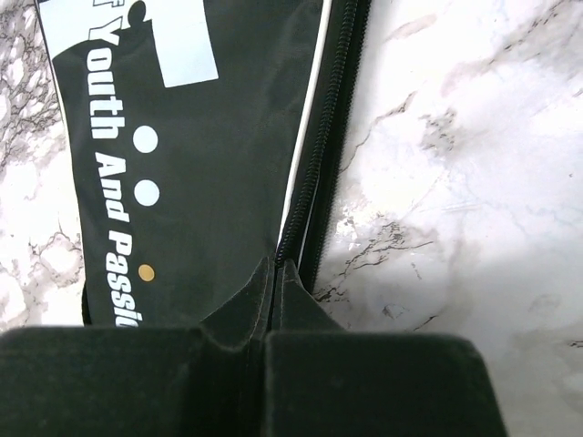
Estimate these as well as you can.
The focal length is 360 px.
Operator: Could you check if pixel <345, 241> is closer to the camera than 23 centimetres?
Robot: Yes
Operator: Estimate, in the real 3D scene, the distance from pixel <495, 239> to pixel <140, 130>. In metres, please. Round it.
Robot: I'd say 0.15 metres.
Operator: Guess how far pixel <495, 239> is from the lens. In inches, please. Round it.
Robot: Looks like 5 inches.
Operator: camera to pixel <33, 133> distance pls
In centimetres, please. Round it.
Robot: I'd estimate 29 centimetres.
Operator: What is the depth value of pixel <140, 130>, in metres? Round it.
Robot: 0.16 metres from the camera.
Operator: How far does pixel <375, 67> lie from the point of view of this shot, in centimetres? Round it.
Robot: Maybe 14 centimetres.
